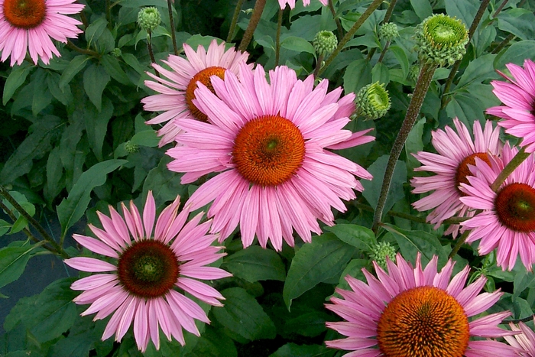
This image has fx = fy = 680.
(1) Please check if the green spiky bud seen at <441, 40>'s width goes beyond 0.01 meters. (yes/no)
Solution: Yes
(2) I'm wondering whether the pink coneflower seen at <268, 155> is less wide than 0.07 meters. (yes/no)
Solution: No
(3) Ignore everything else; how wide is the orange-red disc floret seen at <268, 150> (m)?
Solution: In reality, the orange-red disc floret seen at <268, 150> is 0.037 meters wide.
